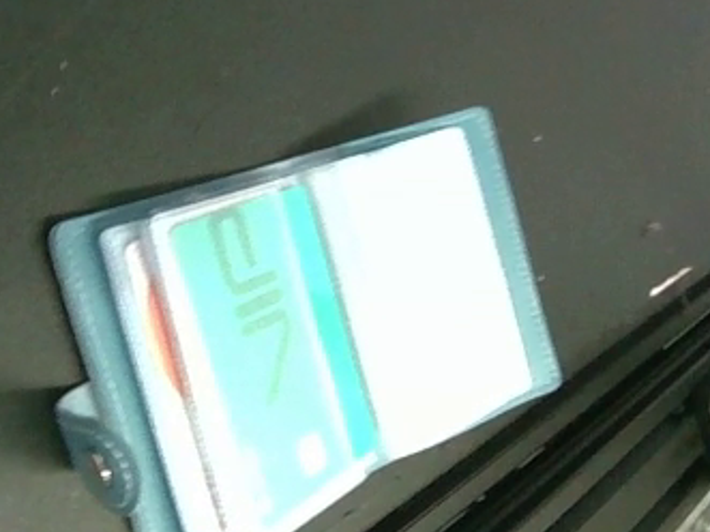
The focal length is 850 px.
Question: Find the teal-green card and give the pixel.
Answer: [271, 344]

Question: Point to the holder.
Answer: [425, 279]

